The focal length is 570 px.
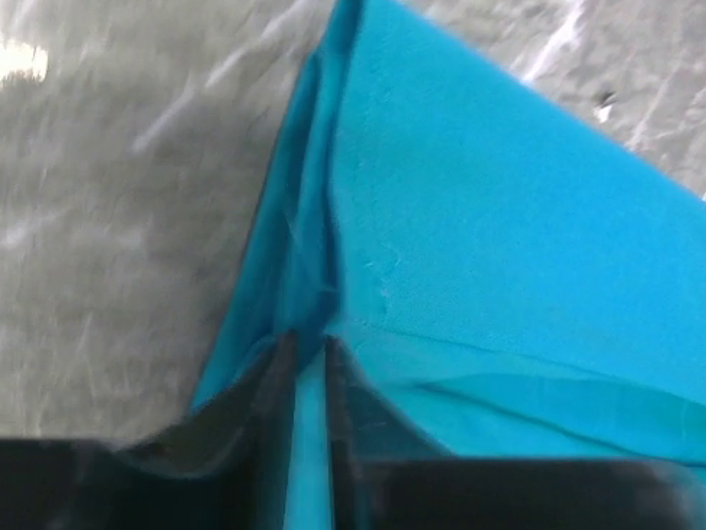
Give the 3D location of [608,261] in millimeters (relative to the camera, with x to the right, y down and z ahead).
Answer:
(122, -2, 274)

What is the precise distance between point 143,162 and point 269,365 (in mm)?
81

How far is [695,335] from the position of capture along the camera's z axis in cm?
31.9

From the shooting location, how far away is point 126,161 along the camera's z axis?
0.530 ft

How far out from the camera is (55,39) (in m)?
0.147

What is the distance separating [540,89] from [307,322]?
0.436 feet

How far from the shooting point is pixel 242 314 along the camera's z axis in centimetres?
18.7

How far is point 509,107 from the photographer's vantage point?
0.224m

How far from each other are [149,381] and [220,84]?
0.314 ft

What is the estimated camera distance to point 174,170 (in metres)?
0.168

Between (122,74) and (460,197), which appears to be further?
(460,197)

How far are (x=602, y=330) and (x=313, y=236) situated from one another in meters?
0.167

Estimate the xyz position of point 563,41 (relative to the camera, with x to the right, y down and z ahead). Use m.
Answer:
(0.084, -0.090, 0.231)

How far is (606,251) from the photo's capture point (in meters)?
0.272

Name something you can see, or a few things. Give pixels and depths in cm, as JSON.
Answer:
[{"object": "teal cloth", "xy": [507, 204], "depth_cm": 23.6}]

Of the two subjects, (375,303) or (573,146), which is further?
(573,146)

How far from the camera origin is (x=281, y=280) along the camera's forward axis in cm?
19.0

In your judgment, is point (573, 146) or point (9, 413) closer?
point (9, 413)
